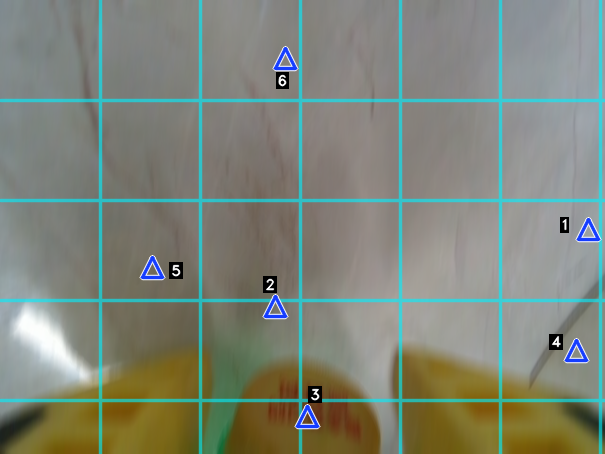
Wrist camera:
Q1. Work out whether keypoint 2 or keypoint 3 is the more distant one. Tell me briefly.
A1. Keypoint 2 is more distant.

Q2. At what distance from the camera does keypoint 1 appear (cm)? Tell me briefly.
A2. 14.3 cm, roughly.

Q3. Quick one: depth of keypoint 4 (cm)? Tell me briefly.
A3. Approximately 16.3 cm.

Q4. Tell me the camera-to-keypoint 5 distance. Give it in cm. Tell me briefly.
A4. I'd estimate 8.2 cm.

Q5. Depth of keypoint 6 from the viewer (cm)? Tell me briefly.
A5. Looks like 7.4 cm.

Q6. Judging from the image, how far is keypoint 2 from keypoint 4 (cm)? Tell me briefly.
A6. Around 14.8 cm.

